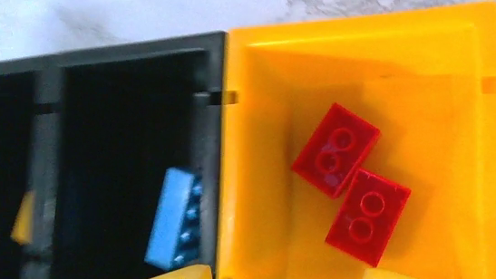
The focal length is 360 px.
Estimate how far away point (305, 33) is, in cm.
16.3
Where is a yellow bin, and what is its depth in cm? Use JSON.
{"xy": [419, 72], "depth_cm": 20.3}
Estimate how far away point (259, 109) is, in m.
0.19
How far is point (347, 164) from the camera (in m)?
0.21
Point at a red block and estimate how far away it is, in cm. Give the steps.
Location: (343, 139)
Opposite edges: (313, 184), (358, 116)
Size in the image = √((358 - 313)² + (184 - 116)²) = 82 px
Real size ≈ 4.7 cm
Distance from the camera = focal length × real size / size in the image = 360 × 4.7 / 82 = 20.6 cm
